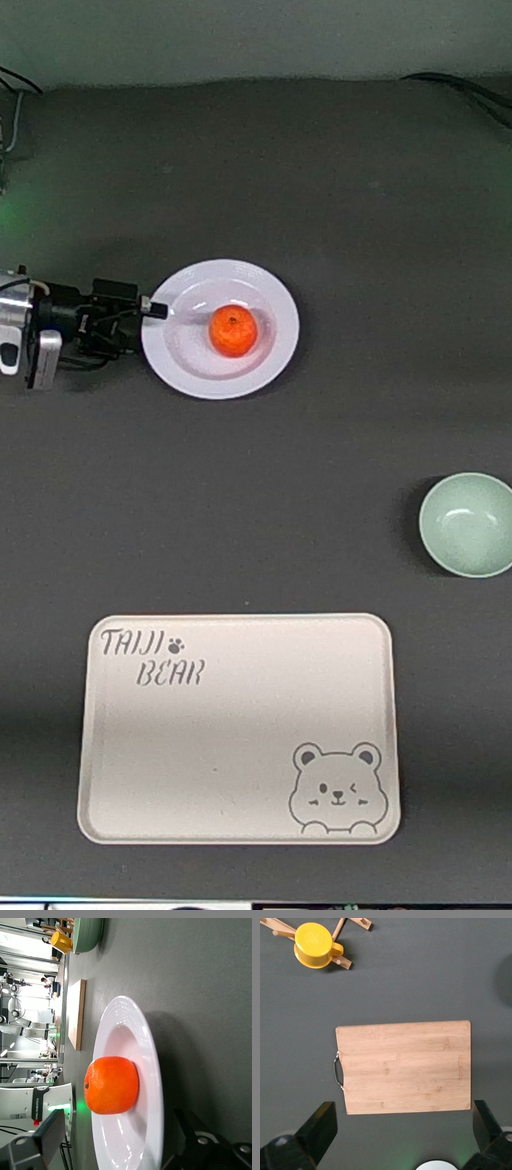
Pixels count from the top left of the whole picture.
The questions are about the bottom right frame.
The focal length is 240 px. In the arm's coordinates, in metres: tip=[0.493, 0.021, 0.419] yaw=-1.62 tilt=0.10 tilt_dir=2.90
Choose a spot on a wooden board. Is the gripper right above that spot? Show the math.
Wooden board: pixel (405, 1066)
Where the gripper would land: (419, 1021)
Error right in the picture: about -0.037 m
Error up in the picture: about -0.115 m
Picture right, in the arm's axes = (cos(yaw), sin(yaw)) = (cos(-1.62), sin(-1.62)) = (-0.049, -0.999)
Picture up, in the arm's axes = (-sin(yaw), cos(yaw)) = (0.999, -0.049)
Move = error right * picture right + error up * picture up = -0.037 * (-0.049, -0.999) + (-0.115) * (0.999, -0.049) = (-0.113, 0.043) m
Target = tip + move = (0.493, 0.021) + (-0.113, 0.043) = (0.380, 0.064) m
Length of the move = sqrt((-0.113)^2 + 0.043^2) = 0.121 m
Lined up (within 0.02 m)? 0.121 >= 0.02, so no
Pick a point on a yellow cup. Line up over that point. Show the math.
Yellow cup: pixel (316, 945)
Where the gripper would land: (419, 1021)
Error right in the picture: about -0.193 m
Error up in the picture: about 0.167 m
Picture right, in the arm's axes = (cos(yaw), sin(yaw)) = (cos(-1.62), sin(-1.62)) = (-0.049, -0.999)
Picture up, in the arm's axes = (-sin(yaw), cos(yaw)) = (0.999, -0.049)
Move = error right * picture right + error up * picture up = -0.193 * (-0.049, -0.999) + 0.167 * (0.999, -0.049) = (0.176, 0.185) m
Target = tip + move = (0.493, 0.021) + (0.176, 0.185) = (0.669, 0.206) m
Length of the move = sqrt(0.176^2 + 0.185^2) = 0.255 m
Lined up to begin with (within 0.02 m)? 0.255 >= 0.02, so no
